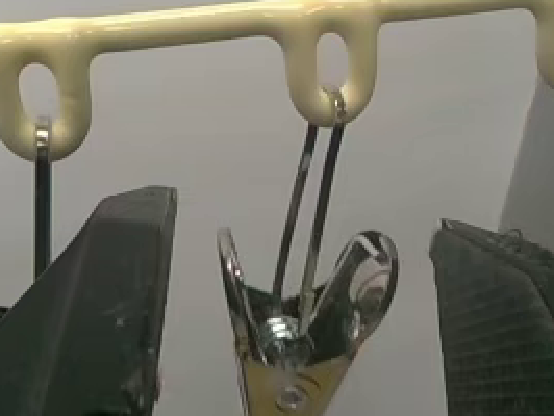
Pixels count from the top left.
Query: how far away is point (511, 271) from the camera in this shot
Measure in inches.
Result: 3.4 inches
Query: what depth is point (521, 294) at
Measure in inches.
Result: 3.3 inches
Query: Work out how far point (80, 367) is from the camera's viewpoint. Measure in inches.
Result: 2.7 inches
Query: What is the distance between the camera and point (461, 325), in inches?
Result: 3.8 inches
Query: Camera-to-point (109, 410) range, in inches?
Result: 2.5 inches
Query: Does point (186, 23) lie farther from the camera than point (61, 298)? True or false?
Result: True
